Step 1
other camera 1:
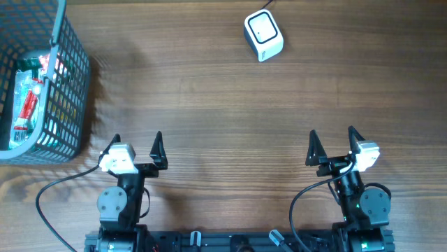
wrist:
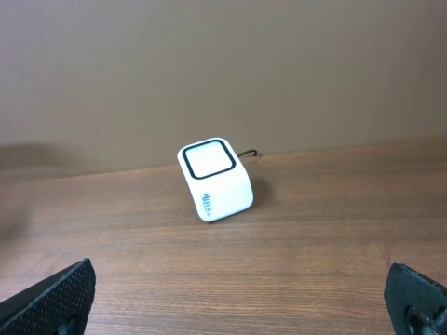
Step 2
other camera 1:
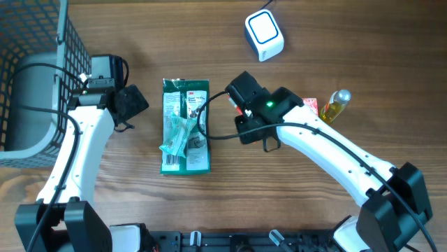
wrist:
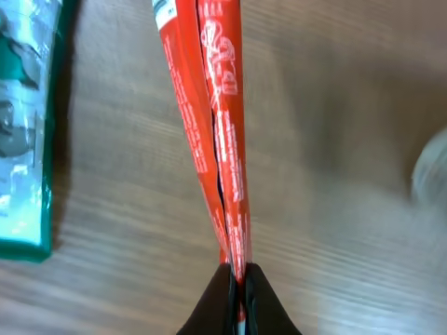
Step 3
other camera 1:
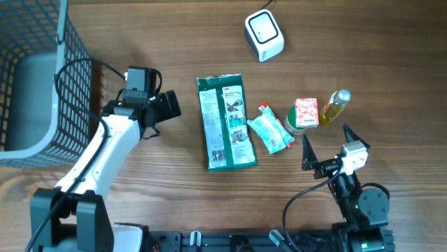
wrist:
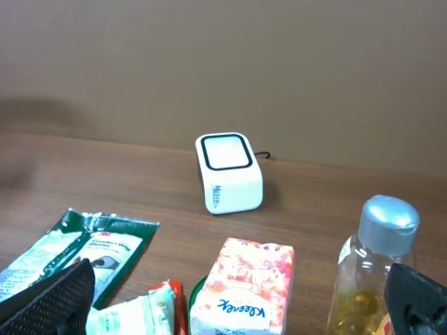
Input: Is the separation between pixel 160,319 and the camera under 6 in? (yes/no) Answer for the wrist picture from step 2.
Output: no
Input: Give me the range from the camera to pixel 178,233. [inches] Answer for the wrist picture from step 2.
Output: 8.4 in
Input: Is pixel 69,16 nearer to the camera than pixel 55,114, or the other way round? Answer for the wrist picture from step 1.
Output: pixel 69,16
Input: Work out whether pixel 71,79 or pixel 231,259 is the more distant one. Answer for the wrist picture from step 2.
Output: pixel 71,79
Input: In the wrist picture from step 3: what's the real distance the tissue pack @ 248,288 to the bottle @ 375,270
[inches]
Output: 3.0 in
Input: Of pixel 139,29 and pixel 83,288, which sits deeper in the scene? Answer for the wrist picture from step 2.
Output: pixel 83,288
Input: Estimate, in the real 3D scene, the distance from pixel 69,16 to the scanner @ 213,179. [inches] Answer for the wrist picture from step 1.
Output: 17.2 in
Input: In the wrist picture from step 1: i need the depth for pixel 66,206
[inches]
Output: 24.6 in
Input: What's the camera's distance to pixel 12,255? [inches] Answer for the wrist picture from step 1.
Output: 19.6 in
